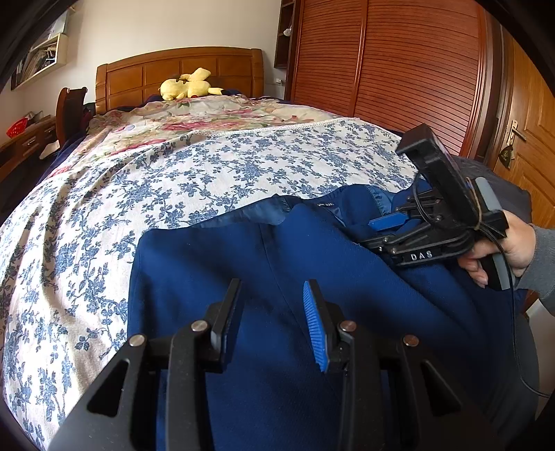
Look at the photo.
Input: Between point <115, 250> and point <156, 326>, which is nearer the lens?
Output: point <156, 326>
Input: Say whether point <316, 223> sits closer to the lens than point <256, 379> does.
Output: no
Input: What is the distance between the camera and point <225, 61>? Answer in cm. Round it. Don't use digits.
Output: one hundred thirty-four centimetres
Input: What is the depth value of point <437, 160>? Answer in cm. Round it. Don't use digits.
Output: twelve centimetres
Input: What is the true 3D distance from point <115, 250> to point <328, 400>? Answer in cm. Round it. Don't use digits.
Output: twenty-seven centimetres
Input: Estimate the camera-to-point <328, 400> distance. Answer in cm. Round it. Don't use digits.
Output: ten centimetres
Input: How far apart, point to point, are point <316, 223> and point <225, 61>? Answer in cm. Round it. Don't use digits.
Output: one hundred eighty-six centimetres
